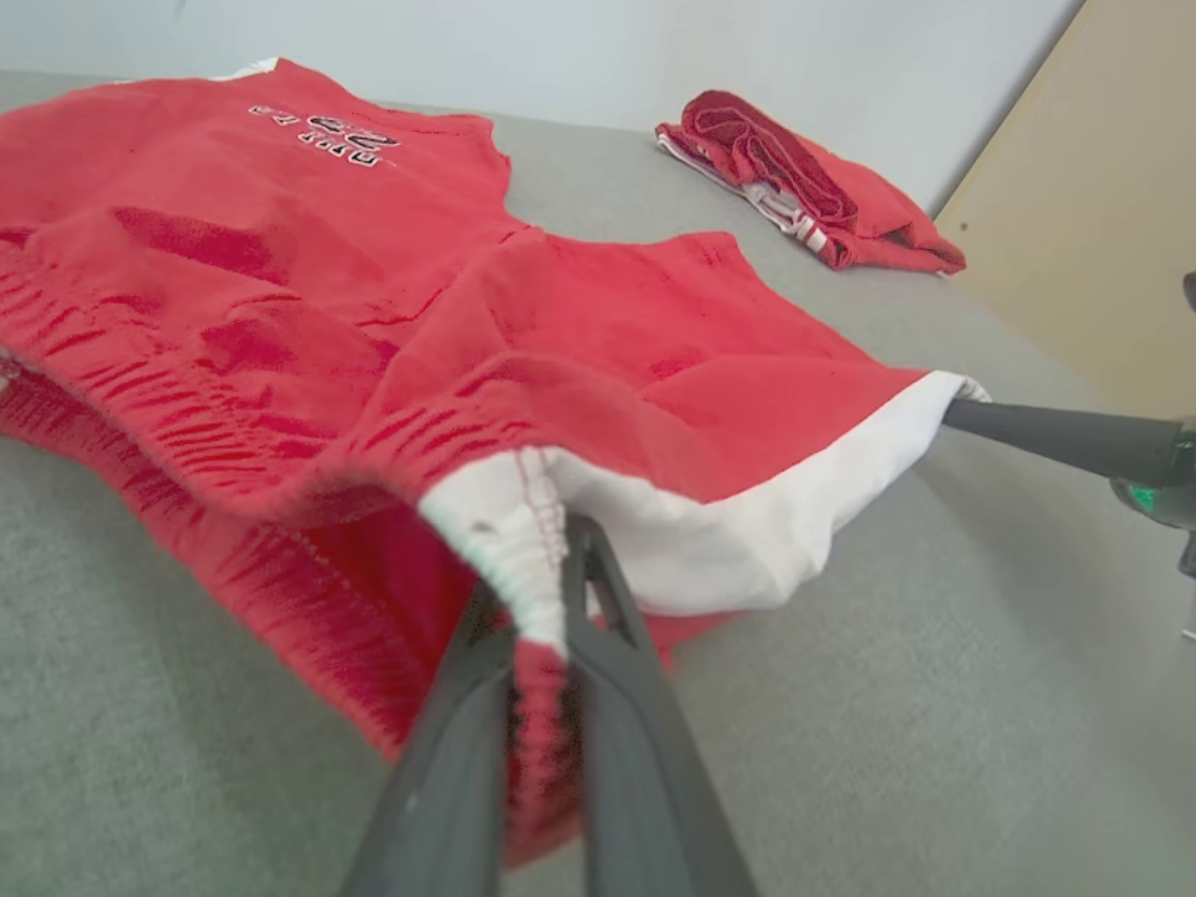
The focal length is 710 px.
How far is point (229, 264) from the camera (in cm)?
21.0
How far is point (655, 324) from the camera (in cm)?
29.8
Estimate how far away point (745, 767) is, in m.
0.190
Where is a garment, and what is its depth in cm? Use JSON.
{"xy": [201, 280], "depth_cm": 19.2}
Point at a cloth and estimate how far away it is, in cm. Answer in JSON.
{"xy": [820, 197], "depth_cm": 45.1}
